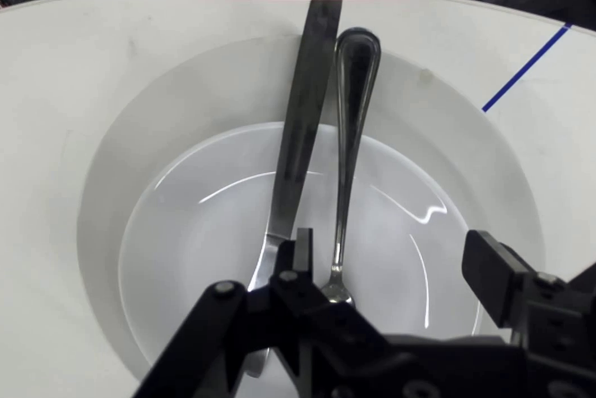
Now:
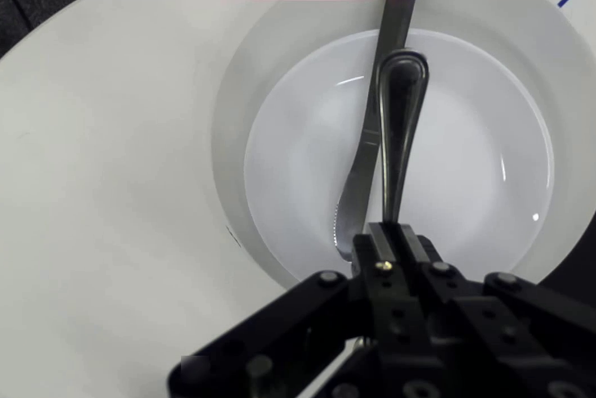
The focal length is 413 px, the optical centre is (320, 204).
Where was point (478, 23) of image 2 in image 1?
[395, 124]
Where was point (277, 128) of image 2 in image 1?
[161, 226]
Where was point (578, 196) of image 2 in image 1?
hidden
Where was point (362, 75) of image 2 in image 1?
[266, 171]
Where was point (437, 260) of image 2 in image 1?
on the gripper
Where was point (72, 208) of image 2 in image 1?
out of view
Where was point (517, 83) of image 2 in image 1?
[439, 191]
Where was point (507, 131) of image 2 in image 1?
[430, 240]
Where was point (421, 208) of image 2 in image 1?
hidden
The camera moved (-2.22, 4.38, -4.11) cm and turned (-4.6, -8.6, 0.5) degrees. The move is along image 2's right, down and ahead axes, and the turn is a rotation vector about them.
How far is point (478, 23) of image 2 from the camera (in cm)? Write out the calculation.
Same point in image 1: (395, 124)
Lens distortion: small
With the camera's turn undone = (395, 124) rotated by (4.6, 8.6, -0.5) degrees = (463, 84)
Parallax in y = 84 − 23 = 61 px
Pixels from centre = 84 − 204 = -120 px
Depth = (focal length × move down − pixels from centre × move ahead) ÷ parallax = (413 × 4.38 − (-120) × (-4.11)) ÷ 61 = (1808.94 − 493.2) ÷ 61 = 1315.74 ÷ 61 = 21.6 cm
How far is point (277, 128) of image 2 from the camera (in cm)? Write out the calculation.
Same point in image 1: (161, 226)
Lens distortion: small
With the camera's turn undone = (161, 226) rotated by (4.6, 8.6, -0.5) degrees = (229, 194)
Parallax in y = 194 − 128 = 66 px
Pixels from centre = 194 − 204 = -10 px
Depth = (focal length × move down − pixels from centre × move ahead) ÷ parallax = (413 × 4.38 − (-10) × (-4.11)) ÷ 66 = (1808.94 − 41.1) ÷ 66 = 1767.84 ÷ 66 = 26.8 cm
